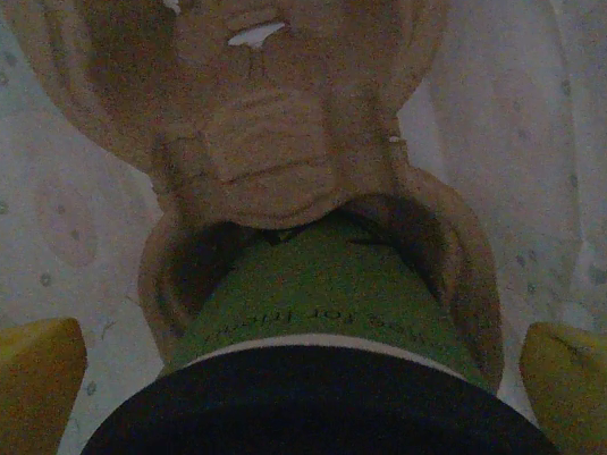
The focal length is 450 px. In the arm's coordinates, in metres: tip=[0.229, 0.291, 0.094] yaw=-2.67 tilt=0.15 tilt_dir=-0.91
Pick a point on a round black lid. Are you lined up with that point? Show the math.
Round black lid: pixel (312, 410)
Spot straight below the gripper: (309, 206)
Offset right in the picture ~ 0.002 m
Offset up in the picture ~ 0.015 m (as if seen from straight overhead; perspective puts the point's pixel below the landing spot)
Picture right, in the arm's axes = (cos(yaw), sin(yaw)) = (cos(-2.67), sin(-2.67)) = (-0.891, -0.454)
Picture up, in the arm's axes = (-sin(yaw), cos(yaw)) = (0.454, -0.891)
Move = offset right * picture right + offset up * picture up = 0.002 * (-0.891, -0.454) + 0.015 * (0.454, -0.891) = (0.005, -0.014) m
New position = tip + move = (0.229, 0.291) + (0.005, -0.014) = (0.234, 0.277) m
Length of the move = sqrt(0.005**2 + (-0.014)**2) = 0.015 m
Lined up (within 0.02 m)? 0.015 < 0.02, so yes
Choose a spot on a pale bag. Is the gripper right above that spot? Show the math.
Pale bag: pixel (40, 171)
Spot straight below the gripper: (309, 206)
Offset right in the picture ~ -0.103 m
Offset up in the picture ~ 0.011 m
Picture right, in the arm's axes = (cos(yaw), sin(yaw)) = (cos(-2.67), sin(-2.67)) = (-0.891, -0.454)
Picture up, in the arm's axes = (-sin(yaw), cos(yaw)) = (0.454, -0.891)
Move = offset right * picture right + offset up * picture up = -0.103 * (-0.891, -0.454) + 0.011 * (0.454, -0.891) = (0.097, 0.037) m
New position = tip + move = (0.229, 0.291) + (0.097, 0.037) = (0.326, 0.328) m
Length of the move = sqrt(0.097**2 + 0.037**2) = 0.104 m
Lined up (within 0.02 m)? 0.104 >= 0.02, so no
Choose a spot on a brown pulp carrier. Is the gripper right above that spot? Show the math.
Brown pulp carrier: pixel (267, 126)
Spot straight below the gripper: (309, 206)
Offset right in the picture ~ -0.011 m
Offset up in the picture ~ 0.038 m
Picture right, in the arm's axes = (cos(yaw), sin(yaw)) = (cos(-2.67), sin(-2.67)) = (-0.891, -0.454)
Picture up, in the arm's axes = (-sin(yaw), cos(yaw)) = (0.454, -0.891)
Move = offset right * picture right + offset up * picture up = -0.011 * (-0.891, -0.454) + 0.038 * (0.454, -0.891) = (0.027, -0.029) m
New position = tip + move = (0.229, 0.291) + (0.027, -0.029) = (0.256, 0.262) m
Length of the move = sqrt(0.027**2 + (-0.029)**2) = 0.040 m
Lined up (within 0.02 m)? 0.040 >= 0.02, so no
